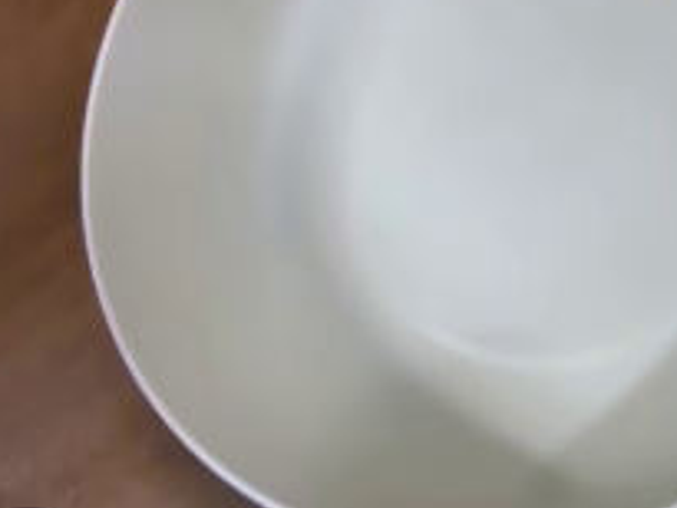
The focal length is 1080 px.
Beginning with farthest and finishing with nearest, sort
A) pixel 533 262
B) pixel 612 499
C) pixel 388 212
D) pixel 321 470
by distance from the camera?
1. pixel 388 212
2. pixel 533 262
3. pixel 321 470
4. pixel 612 499

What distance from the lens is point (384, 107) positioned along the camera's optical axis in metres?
0.289

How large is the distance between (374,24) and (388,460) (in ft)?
0.392

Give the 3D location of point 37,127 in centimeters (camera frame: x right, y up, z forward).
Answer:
(-8.6, 3.9, 34.9)

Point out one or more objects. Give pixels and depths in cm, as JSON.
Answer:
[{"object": "white bowl", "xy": [536, 110], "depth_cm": 26.8}]

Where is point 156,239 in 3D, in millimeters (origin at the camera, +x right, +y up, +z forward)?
(-40, 4, 266)

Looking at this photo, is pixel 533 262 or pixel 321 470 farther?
pixel 533 262

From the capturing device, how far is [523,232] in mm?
260

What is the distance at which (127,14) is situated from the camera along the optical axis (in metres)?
0.275

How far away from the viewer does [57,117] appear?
346mm

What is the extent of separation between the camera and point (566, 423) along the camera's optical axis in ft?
0.789

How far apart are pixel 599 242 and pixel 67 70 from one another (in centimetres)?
18.1

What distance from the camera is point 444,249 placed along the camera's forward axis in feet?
0.885

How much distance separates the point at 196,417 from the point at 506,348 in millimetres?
70

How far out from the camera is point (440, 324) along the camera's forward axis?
265mm

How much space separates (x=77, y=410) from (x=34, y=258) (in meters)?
0.049

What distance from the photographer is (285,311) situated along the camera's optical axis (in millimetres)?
271
